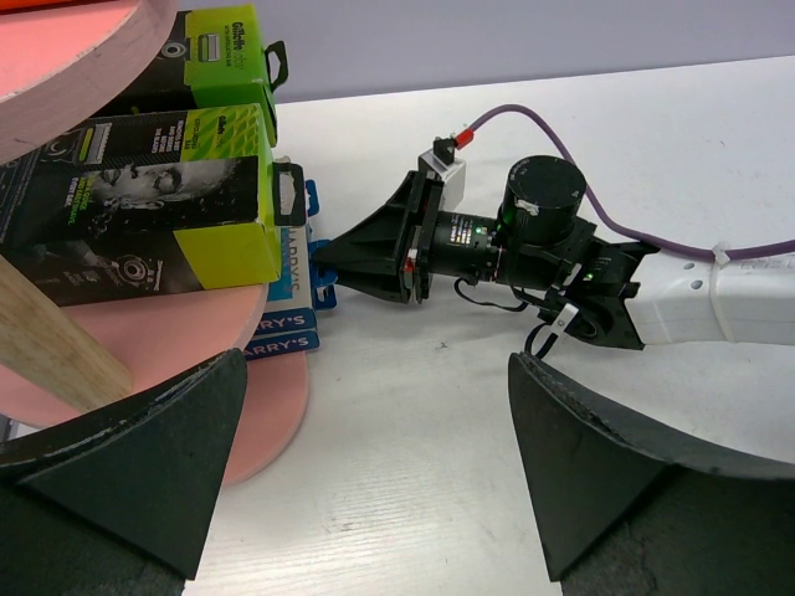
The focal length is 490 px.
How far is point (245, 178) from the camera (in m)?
0.26
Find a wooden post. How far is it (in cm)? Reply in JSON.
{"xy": [45, 347], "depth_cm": 19.4}
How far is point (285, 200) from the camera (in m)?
0.29
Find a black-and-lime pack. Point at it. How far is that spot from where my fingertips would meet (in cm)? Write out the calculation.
Where the fingertips would meet: pixel (378, 360), depth ~ 14.9 cm
Black-and-lime pack: pixel (144, 204), depth ~ 25.1 cm
Ahead = object depth - fingertip depth = 25.1 - 14.9 = 10.2 cm
Right of the fingertips ~ -12.5 cm
Down from the fingertips ~ -6.9 cm
Distance = sqrt(ahead**2 + right**2 + down**2) = sqrt(10.2**2 + (-12.5)**2 + (-6.9)**2) = 17.5 cm
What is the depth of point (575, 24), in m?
0.66
